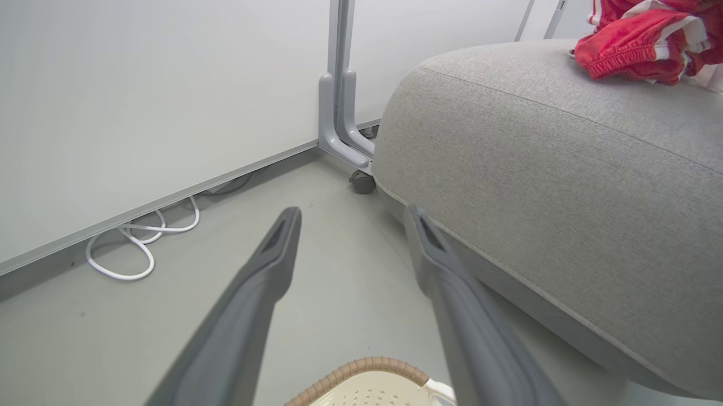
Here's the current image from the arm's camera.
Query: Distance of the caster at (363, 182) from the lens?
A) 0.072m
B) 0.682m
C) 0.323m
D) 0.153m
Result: B
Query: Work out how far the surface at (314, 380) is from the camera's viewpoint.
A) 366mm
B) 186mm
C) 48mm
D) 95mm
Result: A
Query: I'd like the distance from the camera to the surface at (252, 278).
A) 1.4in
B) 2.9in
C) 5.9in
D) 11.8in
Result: B
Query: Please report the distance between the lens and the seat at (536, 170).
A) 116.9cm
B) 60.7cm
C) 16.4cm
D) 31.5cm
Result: D
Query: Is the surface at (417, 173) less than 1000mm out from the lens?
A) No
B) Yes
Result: B
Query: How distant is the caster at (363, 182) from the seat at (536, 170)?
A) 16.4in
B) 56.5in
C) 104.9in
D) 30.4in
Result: A
